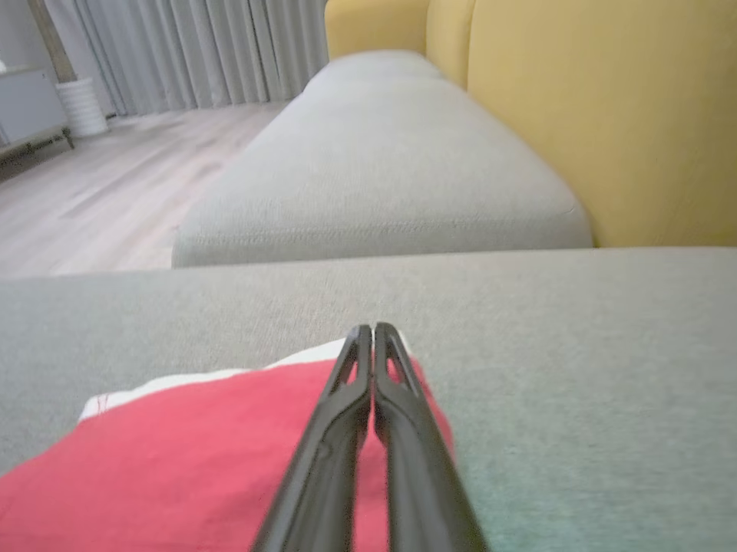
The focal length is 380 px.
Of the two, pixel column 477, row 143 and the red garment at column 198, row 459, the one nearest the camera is the red garment at column 198, row 459.
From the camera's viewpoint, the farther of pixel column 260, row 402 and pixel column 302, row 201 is pixel column 302, row 201.
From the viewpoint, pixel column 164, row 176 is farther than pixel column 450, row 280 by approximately 151.1 cm.
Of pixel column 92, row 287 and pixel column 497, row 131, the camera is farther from pixel column 497, row 131.
